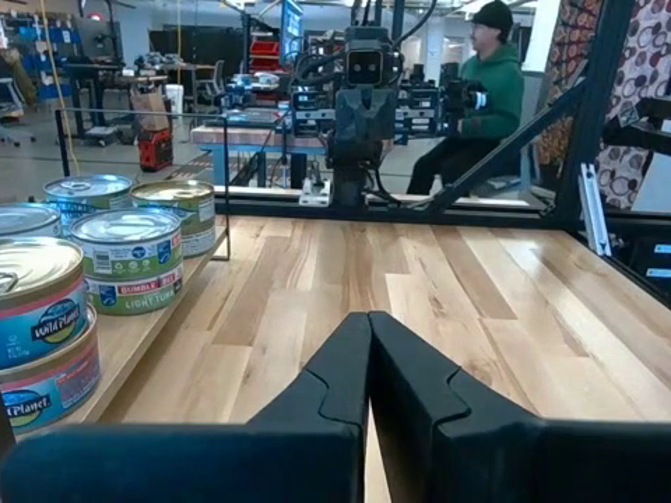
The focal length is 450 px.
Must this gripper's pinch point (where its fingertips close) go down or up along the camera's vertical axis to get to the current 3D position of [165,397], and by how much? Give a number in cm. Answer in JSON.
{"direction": "down", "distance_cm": 9.1}

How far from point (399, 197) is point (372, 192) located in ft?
0.23

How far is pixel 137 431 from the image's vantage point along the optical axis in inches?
1.34

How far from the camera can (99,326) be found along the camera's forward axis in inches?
13.62

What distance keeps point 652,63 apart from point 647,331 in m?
2.66

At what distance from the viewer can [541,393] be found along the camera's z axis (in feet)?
1.19

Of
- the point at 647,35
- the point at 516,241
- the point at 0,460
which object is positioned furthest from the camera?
the point at 647,35

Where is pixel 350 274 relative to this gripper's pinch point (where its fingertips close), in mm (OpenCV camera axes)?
(9, 8, 448)

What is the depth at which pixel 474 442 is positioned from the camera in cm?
4.9

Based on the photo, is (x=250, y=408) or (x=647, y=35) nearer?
(x=250, y=408)

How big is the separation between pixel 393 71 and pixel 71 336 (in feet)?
1.57

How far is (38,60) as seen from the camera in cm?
397.9

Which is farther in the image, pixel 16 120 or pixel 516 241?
pixel 16 120

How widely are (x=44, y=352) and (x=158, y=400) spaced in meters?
0.12

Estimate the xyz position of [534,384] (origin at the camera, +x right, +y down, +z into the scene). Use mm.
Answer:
(164, 110, 373)

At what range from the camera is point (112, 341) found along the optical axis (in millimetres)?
329

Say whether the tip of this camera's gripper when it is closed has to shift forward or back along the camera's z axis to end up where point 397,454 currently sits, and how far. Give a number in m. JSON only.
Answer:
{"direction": "back", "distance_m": 0.032}

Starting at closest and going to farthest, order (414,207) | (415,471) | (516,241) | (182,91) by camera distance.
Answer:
(415,471) < (516,241) < (414,207) < (182,91)

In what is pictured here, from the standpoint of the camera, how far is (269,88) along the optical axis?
2285 mm

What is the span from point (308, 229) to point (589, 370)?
0.43 m

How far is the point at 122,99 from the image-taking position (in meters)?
4.04

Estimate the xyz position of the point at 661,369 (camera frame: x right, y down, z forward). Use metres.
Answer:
(0.289, 0.105, 0.399)

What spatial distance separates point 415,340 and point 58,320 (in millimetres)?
229

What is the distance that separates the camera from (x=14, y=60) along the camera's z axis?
147.83 inches

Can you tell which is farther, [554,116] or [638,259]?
[638,259]

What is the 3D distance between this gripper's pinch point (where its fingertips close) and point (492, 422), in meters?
0.05

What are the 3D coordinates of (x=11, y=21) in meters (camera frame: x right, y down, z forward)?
(-2.783, -1.978, 3.837)
